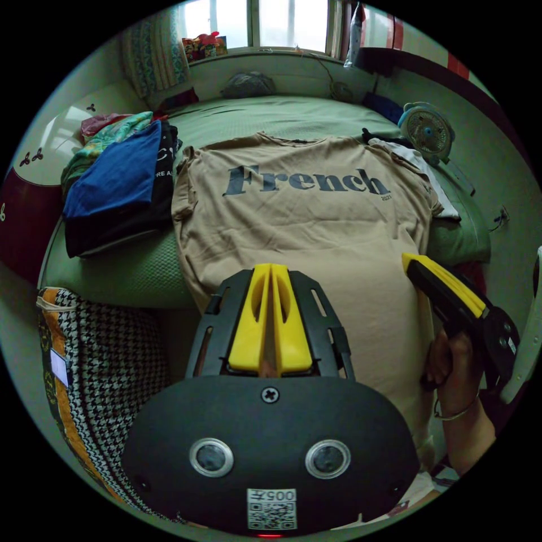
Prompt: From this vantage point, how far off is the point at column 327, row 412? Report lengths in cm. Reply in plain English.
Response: Maybe 4.1 centimetres.

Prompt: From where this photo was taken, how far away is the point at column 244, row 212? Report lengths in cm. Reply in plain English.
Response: Depth: 36.8 centimetres.

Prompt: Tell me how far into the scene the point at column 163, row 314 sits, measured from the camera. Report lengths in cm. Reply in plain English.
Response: I'd estimate 84.6 centimetres.

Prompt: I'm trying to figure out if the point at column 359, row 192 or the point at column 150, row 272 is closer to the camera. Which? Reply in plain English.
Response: I'd say the point at column 150, row 272.

